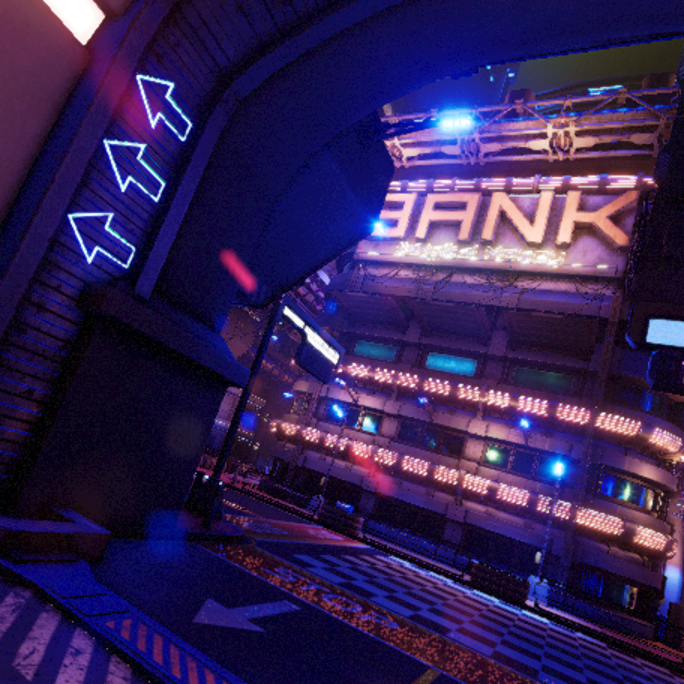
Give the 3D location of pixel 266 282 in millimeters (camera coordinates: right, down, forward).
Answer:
(-2744, -2060, 16783)

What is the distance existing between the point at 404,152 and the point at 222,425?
3797 cm

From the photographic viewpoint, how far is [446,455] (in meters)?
27.6

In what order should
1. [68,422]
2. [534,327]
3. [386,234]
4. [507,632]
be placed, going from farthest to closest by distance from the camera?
[386,234] → [534,327] → [507,632] → [68,422]

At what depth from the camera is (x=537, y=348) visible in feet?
89.8

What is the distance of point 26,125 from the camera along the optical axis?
7216 millimetres

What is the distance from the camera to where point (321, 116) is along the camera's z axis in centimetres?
1176

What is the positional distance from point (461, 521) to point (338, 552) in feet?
35.4

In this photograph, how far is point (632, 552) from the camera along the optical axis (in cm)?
2380

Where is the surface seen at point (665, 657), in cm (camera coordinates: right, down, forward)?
(1145, 1136, 1813)

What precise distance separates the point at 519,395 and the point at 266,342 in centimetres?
1637

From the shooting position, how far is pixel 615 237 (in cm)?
2668

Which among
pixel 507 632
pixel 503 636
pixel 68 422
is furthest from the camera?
pixel 507 632

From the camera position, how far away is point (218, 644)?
5697 mm

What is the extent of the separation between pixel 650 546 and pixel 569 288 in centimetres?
1331

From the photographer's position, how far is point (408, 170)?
124 feet

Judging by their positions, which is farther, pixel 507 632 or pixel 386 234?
pixel 386 234

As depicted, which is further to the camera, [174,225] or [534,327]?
[534,327]

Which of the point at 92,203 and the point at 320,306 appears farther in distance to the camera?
the point at 320,306

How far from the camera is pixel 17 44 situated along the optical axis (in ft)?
22.7

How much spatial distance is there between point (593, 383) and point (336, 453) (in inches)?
574

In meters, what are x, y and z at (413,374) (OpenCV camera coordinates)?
(4.17, 2.02, 29.75)

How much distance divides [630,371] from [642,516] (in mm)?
6982
